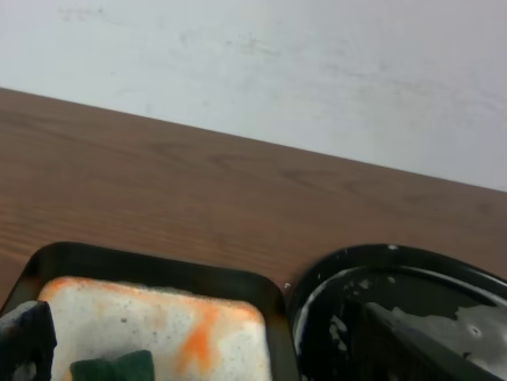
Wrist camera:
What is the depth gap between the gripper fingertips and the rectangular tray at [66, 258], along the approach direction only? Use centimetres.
16.7cm
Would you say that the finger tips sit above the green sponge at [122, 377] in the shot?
yes
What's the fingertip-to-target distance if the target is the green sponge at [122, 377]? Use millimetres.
147mm
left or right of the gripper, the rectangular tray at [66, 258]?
left
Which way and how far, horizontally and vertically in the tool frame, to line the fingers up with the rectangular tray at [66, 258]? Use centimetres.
10.7cm to the left / 10.3cm down
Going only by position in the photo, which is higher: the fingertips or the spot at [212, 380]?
the fingertips
